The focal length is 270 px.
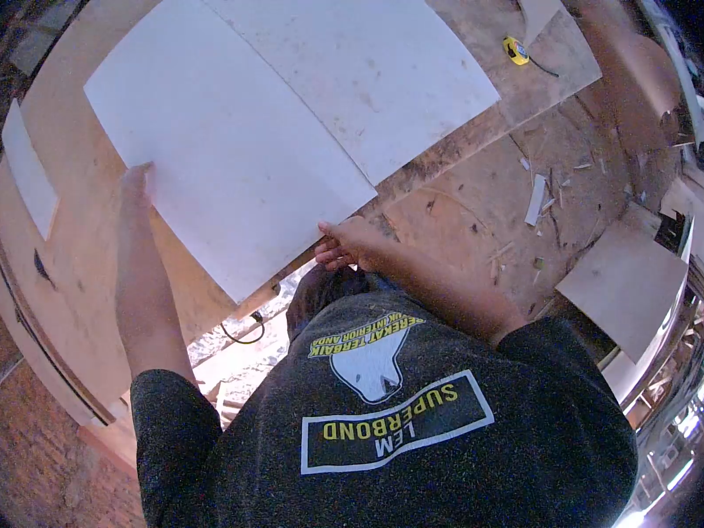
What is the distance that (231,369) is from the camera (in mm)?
1548

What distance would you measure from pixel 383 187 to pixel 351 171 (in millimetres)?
75

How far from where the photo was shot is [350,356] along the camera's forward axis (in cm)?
27.5

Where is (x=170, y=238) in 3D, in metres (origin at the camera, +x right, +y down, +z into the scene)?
(-0.395, -0.058, 0.495)

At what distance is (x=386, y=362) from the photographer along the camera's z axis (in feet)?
0.831

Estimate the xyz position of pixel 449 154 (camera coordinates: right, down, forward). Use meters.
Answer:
(0.199, -0.222, 0.493)

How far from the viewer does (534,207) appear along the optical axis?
54.29 inches

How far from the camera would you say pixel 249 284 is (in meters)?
0.496

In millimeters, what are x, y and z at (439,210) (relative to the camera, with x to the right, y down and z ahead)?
(471, -285, 1378)

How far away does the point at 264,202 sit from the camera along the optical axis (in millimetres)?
461

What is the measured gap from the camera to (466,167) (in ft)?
4.287

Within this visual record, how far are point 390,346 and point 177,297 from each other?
50.9cm

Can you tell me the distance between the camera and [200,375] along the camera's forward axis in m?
1.489

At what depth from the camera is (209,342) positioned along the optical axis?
1476mm
